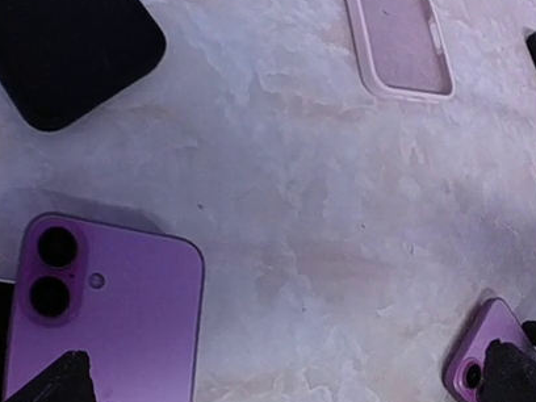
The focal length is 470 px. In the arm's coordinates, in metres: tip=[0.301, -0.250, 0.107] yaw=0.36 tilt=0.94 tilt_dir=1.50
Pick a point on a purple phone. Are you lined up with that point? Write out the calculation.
Purple phone: at (107, 292)
Where the gripper would land if lowered straight down: (181, 355)
Gap right in the picture ≈ -0.029 m
Gap up in the picture ≈ 0.023 m
Picture right, in the arm's axes = (cos(yaw), sin(yaw)) = (cos(0.36), sin(0.36)) = (0.936, 0.352)
Picture up, in the arm's axes = (-sin(yaw), cos(yaw)) = (-0.352, 0.936)
Move = gap right × picture right + gap up × picture up = -0.029 × (0.936, 0.352) + 0.023 × (-0.352, 0.936) = (-0.035, 0.011) m
New position = tip + move = (0.301, -0.250) + (-0.035, 0.011) = (0.266, -0.239) m
Distance to move = √((-0.035)² + 0.011²) = 0.037 m
Lined up (within 0.02 m)? 0.037 ≥ 0.02, so no
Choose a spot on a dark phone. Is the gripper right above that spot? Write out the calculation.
Dark phone: at (61, 26)
Where the gripper would land if lowered straight down: (181, 355)
Gap right in the picture ≈ -0.063 m
Gap up in the picture ≈ 0.137 m
Picture right, in the arm's axes = (cos(yaw), sin(yaw)) = (cos(0.36), sin(0.36)) = (0.936, 0.352)
Picture up, in the arm's axes = (-sin(yaw), cos(yaw)) = (-0.352, 0.936)
Move = gap right × picture right + gap up × picture up = -0.063 × (0.936, 0.352) + 0.137 × (-0.352, 0.936) = (-0.107, 0.106) m
New position = tip + move = (0.301, -0.250) + (-0.107, 0.106) = (0.194, -0.144) m
Distance to move = √((-0.107)² + 0.106²) = 0.151 m
Lined up (within 0.02 m)? 0.151 ≥ 0.02, so no
